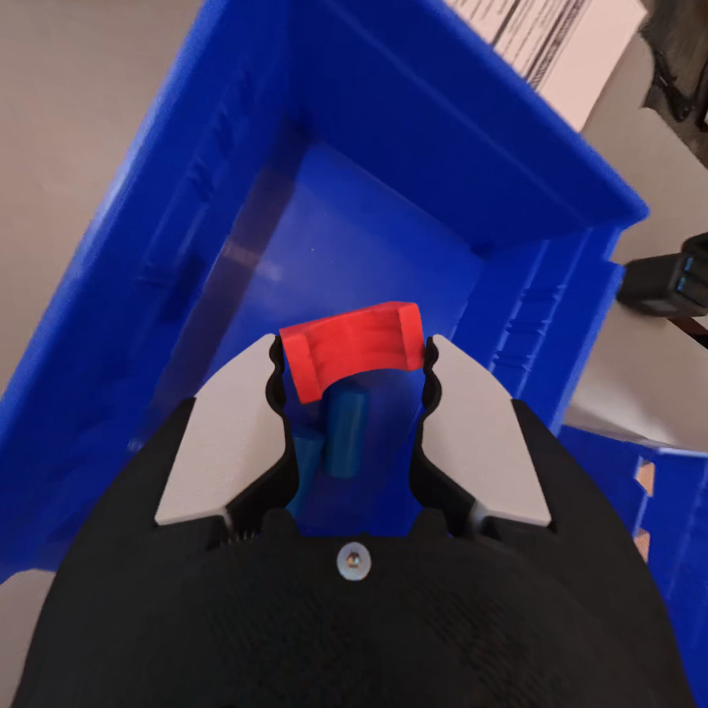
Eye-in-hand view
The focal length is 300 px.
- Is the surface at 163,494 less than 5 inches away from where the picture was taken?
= Yes
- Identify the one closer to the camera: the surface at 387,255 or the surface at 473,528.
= surface at 473,528
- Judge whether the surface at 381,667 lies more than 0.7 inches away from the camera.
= Yes
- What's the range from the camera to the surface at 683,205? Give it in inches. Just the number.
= 13.6
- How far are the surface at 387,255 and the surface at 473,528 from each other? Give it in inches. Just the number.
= 7.7
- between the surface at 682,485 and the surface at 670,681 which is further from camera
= surface at 682,485
